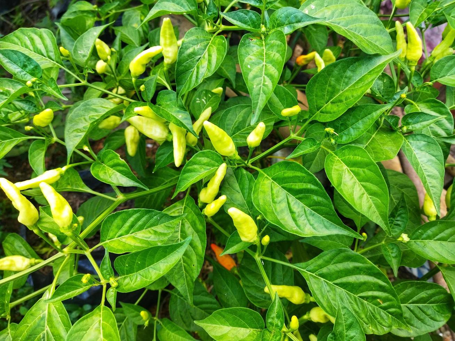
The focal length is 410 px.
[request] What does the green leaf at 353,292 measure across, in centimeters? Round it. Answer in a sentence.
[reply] To fit around the green leaf at 353,292, the fingers should spread 4 cm.
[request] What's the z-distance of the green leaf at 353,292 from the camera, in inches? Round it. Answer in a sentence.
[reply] The green leaf at 353,292 has a depth from the camera of 10 in.
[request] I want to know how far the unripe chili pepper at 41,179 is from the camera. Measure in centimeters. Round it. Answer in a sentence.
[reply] Looking through the camera, the unripe chili pepper at 41,179 is about 26 cm away.
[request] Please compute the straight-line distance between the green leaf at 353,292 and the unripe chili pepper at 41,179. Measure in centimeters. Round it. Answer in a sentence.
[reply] Between the green leaf at 353,292 and the unripe chili pepper at 41,179, the distance is 21 cm.
